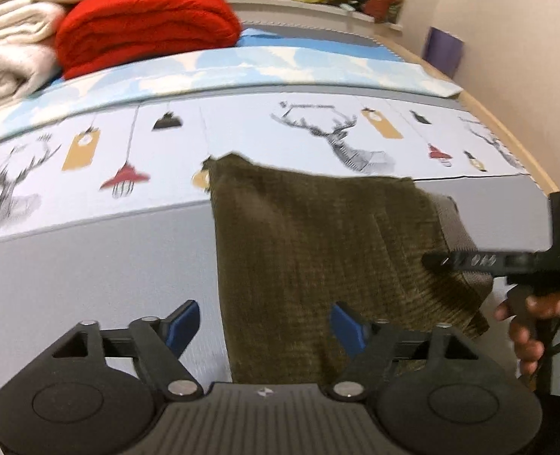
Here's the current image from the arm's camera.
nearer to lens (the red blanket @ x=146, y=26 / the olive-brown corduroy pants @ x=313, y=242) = the olive-brown corduroy pants
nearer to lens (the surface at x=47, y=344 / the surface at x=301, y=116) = the surface at x=47, y=344
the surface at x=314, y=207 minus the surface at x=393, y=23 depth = -904 mm
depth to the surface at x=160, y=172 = 399 mm
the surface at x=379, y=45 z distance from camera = 1178 mm
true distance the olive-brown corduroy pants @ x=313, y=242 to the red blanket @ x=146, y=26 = 779 mm
